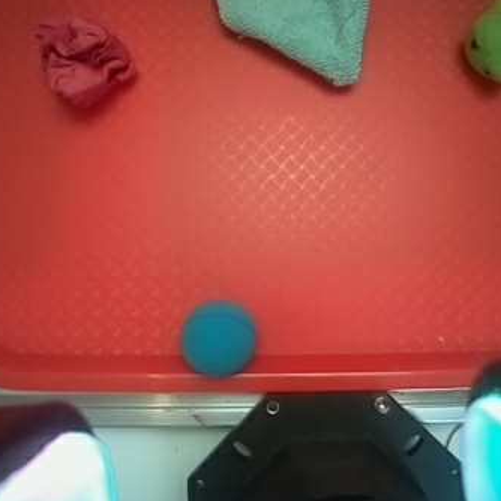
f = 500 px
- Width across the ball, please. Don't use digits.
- four centimetres
